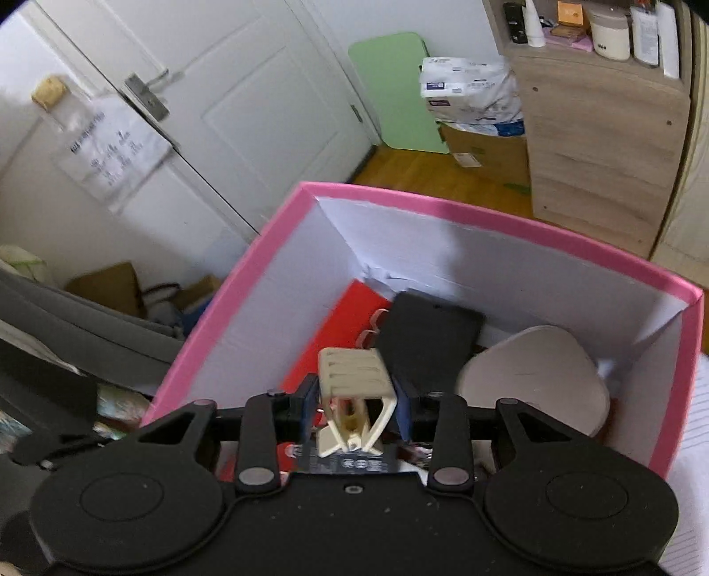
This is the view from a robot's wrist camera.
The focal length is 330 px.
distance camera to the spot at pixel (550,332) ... 148 mm
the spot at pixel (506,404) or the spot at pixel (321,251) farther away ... The spot at pixel (321,251)
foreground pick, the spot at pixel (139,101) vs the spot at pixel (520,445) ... The spot at pixel (520,445)
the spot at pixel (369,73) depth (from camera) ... 1120 mm
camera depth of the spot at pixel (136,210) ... 850 mm
